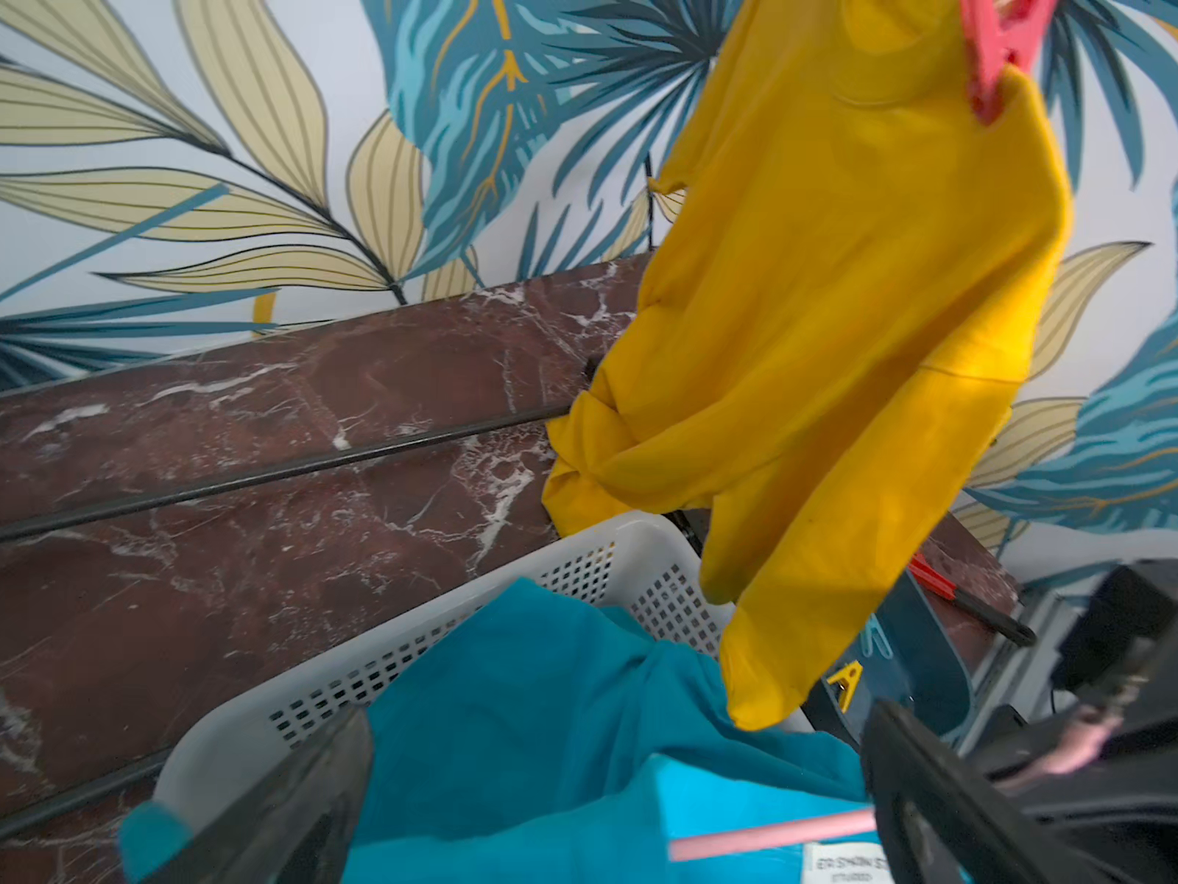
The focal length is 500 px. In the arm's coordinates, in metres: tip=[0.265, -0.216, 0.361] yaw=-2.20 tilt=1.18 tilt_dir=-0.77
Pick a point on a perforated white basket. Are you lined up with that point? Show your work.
Perforated white basket: at (446, 635)
Spot straight below the gripper: (466, 835)
Error right in the picture ~ -0.039 m
Error up in the picture ~ 0.091 m
Picture right, in the arm's axes = (cos(yaw), sin(yaw)) = (cos(-2.20), sin(-2.20)) = (-0.589, -0.808)
Picture up, in the arm's axes = (-sin(yaw), cos(yaw)) = (0.808, -0.589)
Move = error right * picture right + error up * picture up = -0.039 * (-0.589, -0.808) + 0.091 * (0.808, -0.589) = (0.096, -0.022) m
New position = tip + move = (0.265, -0.216) + (0.096, -0.022) = (0.361, -0.238) m
Length of the move = sqrt(0.096**2 + (-0.022)**2) = 0.098 m
Lined up (within 0.02 m)? 0.098 >= 0.02, so no
